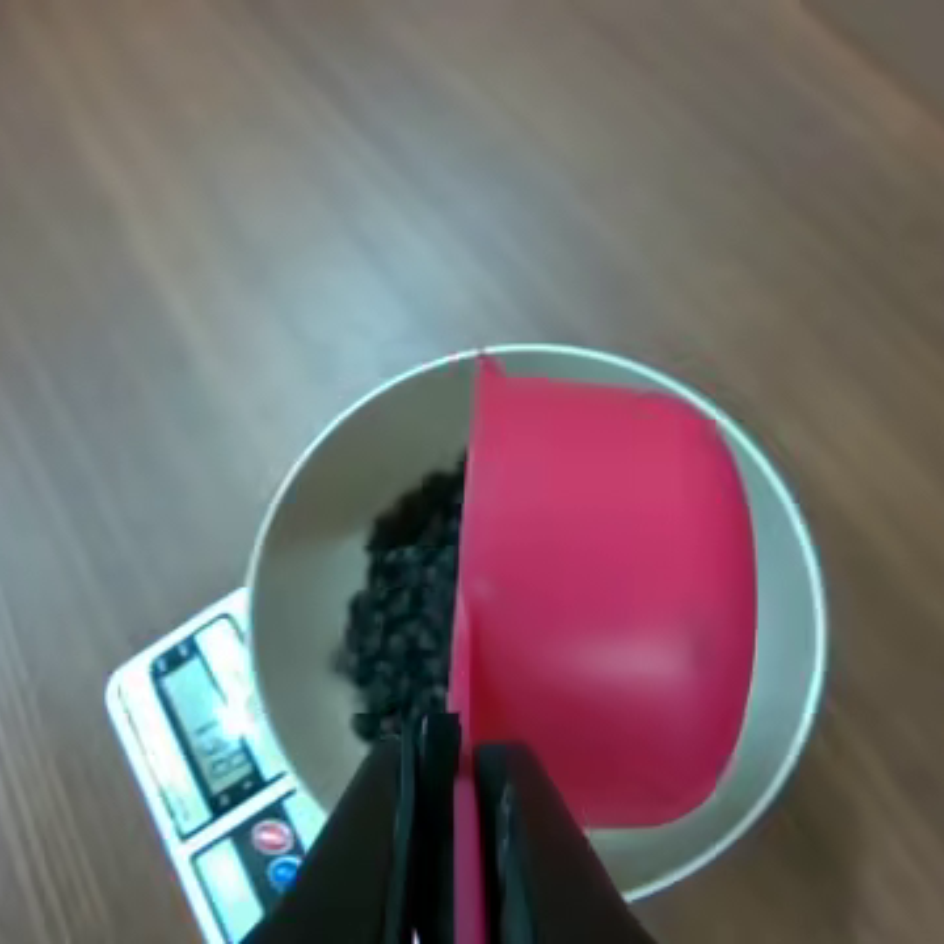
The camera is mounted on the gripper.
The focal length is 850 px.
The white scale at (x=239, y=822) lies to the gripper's left.
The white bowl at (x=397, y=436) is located eight inches from the end effector's fingertips.
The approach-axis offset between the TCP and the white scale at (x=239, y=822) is six inches.
